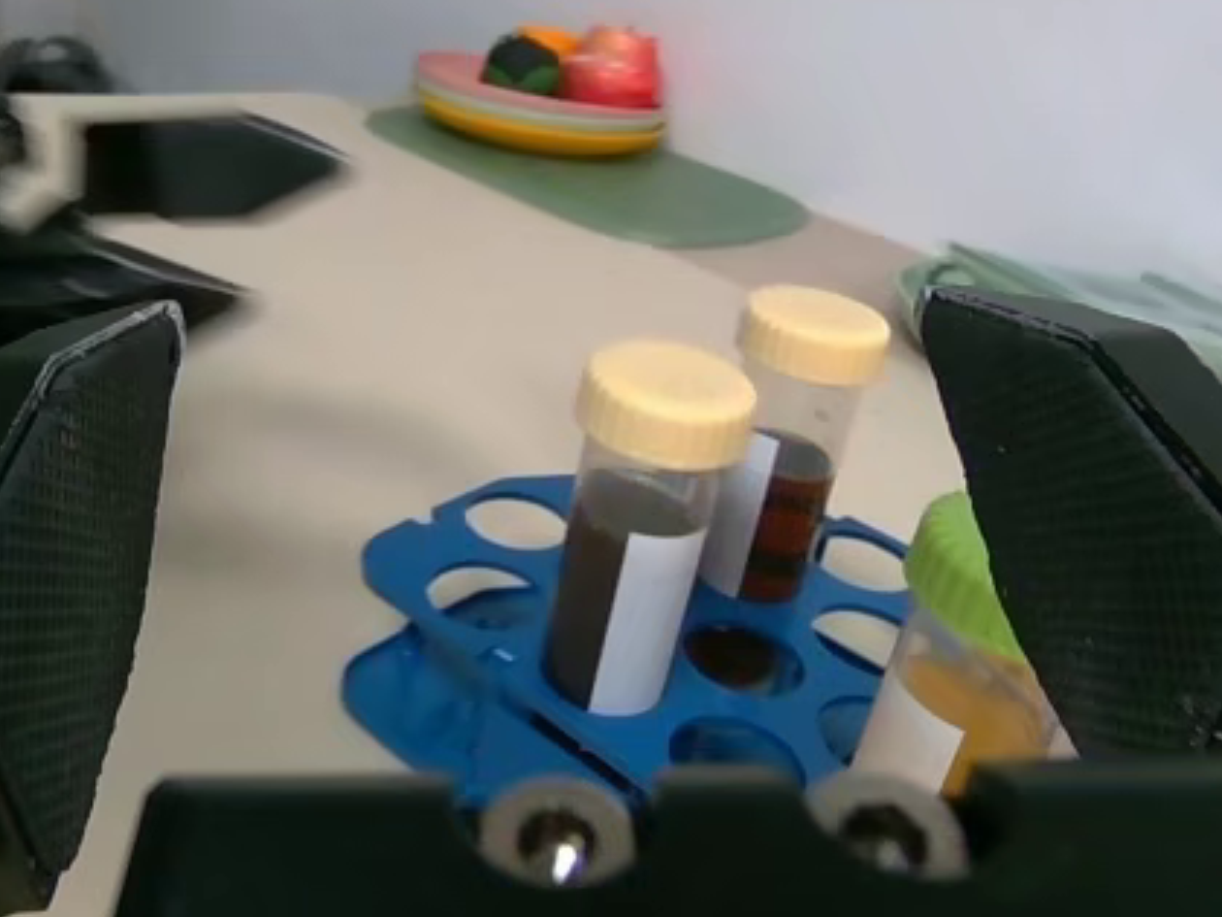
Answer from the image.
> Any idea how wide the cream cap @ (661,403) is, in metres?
0.032 m
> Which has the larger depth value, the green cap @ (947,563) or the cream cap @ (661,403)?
The cream cap
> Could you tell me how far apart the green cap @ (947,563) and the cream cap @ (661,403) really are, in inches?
2.2 in
